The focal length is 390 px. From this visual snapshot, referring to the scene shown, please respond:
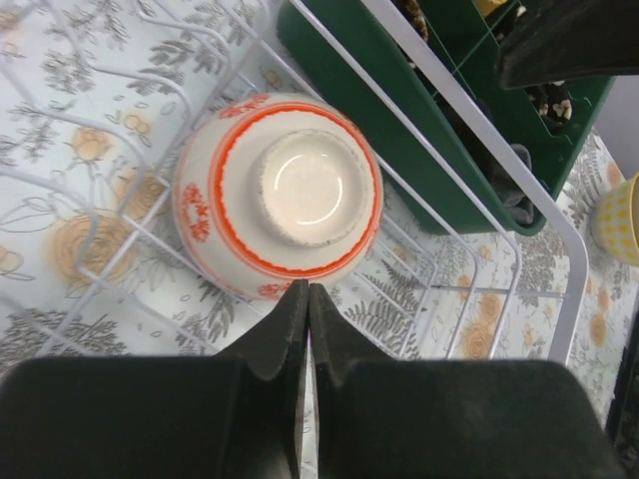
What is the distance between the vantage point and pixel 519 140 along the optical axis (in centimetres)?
33.9

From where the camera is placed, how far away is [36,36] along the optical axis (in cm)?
20.2

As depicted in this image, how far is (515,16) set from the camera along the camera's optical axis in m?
0.311

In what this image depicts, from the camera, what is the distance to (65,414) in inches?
1.22

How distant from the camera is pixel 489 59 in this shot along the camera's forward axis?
0.309 meters

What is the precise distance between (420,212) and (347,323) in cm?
23.1

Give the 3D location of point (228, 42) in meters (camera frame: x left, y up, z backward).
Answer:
(0.055, 0.133, -0.257)

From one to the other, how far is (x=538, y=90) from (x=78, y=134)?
0.360 m

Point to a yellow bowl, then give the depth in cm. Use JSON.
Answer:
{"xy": [621, 215], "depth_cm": 43.2}

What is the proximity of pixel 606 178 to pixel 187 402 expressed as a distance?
635mm

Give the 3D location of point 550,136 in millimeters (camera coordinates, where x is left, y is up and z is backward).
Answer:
(-198, 89, -321)

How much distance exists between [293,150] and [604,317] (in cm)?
49.7

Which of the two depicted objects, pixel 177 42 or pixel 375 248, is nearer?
pixel 177 42

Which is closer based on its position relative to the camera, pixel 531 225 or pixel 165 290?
pixel 165 290

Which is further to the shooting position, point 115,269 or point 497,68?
point 115,269

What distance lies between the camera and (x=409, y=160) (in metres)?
0.277

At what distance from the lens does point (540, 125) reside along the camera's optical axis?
320 millimetres

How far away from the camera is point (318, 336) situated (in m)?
0.091
